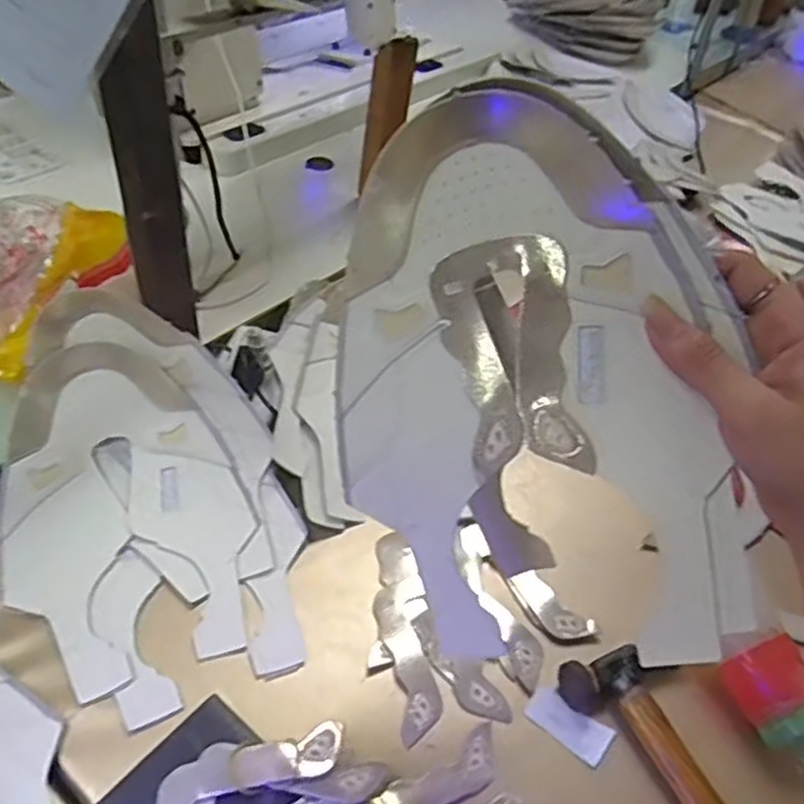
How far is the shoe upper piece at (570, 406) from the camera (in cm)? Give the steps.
Opposite edges: (500, 80), (500, 654)
True size: about 26.0 cm
Size in the image = 654 - 80 = 574 px
Focal length: about 730 px
Depth = focal length * true size / size in the image = 730 * 26.0 / 574 = 33.1 cm
